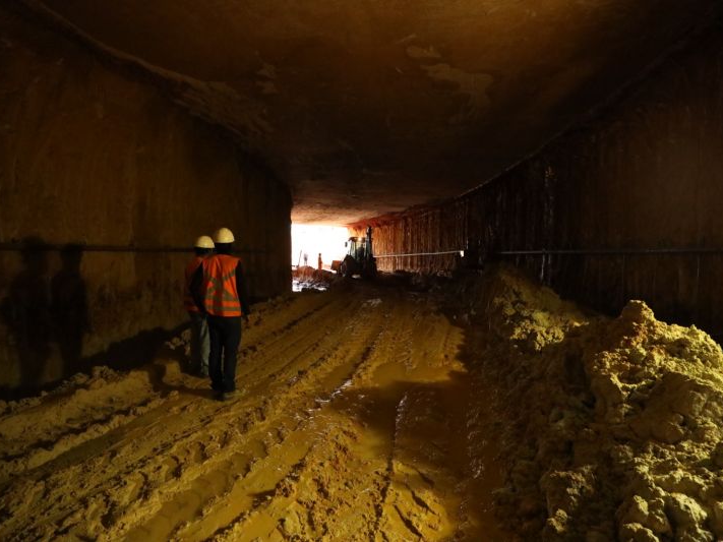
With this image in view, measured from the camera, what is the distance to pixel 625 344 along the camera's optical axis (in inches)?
117

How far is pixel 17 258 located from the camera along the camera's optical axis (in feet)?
13.8

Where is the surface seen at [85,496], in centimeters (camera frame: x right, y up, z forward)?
(-185, -152, 271)

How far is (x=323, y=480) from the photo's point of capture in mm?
2785

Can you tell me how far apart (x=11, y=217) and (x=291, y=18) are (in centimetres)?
354

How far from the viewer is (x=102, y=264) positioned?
5.17 meters

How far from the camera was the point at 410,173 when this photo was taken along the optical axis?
10635 millimetres

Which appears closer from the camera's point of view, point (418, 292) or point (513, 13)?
point (513, 13)

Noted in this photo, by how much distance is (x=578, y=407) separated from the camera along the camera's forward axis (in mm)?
2814

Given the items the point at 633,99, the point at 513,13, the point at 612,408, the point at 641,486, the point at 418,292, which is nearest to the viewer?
the point at 641,486

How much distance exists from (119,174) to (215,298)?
240 centimetres

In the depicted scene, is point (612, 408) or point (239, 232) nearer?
point (612, 408)

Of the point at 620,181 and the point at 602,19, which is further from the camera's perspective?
the point at 620,181

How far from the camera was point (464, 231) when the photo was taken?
13153 mm

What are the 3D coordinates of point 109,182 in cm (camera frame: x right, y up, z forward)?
(-327, 115, 522)

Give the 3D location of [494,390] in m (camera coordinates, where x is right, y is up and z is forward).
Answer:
(1.46, -1.31, 4.18)

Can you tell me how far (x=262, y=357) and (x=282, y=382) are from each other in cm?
114

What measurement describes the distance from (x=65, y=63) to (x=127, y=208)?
70.2 inches

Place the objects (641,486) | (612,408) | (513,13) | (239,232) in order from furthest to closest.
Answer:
(239,232)
(513,13)
(612,408)
(641,486)

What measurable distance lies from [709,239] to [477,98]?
11.7 feet

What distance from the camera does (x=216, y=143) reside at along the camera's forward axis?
298 inches

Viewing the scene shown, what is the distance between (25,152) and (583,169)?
25.1ft

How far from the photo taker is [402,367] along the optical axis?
5.14 meters
